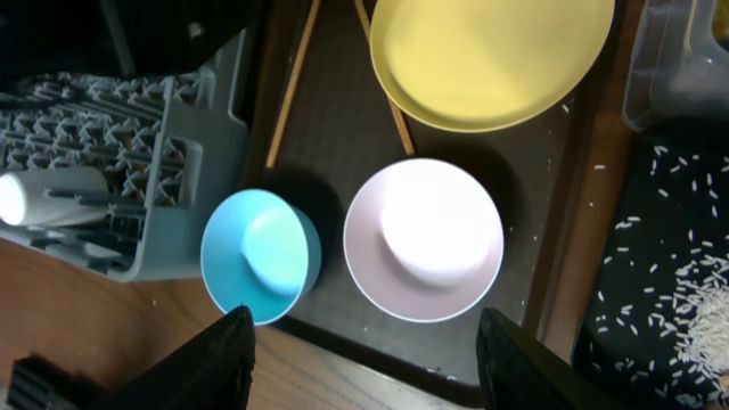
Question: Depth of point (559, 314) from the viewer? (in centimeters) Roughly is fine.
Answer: 27cm

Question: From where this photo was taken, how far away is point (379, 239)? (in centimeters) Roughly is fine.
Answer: 32cm

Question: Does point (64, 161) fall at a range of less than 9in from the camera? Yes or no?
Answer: no

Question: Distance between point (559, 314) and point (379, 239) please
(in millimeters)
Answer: 148mm

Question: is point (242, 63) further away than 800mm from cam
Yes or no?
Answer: no

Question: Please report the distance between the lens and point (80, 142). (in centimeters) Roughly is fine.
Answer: 49cm

